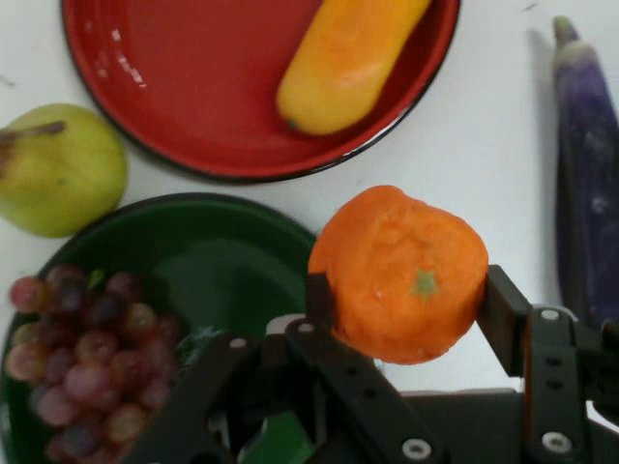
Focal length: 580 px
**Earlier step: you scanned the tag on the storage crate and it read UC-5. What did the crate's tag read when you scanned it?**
The crate's tag read UC-5.

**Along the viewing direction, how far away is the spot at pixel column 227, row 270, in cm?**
approximately 35.5 cm

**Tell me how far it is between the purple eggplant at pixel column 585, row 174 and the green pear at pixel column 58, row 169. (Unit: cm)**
approximately 28.2 cm

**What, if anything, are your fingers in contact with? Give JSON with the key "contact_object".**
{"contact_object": "round orange fruit"}

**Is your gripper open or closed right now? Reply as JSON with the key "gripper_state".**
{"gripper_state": "closed"}

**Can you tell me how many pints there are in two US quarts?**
There are four US pints in two US quarts.

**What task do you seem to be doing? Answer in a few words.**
Picking and placing produce

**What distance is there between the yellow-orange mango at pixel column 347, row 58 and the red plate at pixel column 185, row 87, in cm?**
approximately 11.0 cm

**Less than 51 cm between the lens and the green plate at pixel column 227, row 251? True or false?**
true

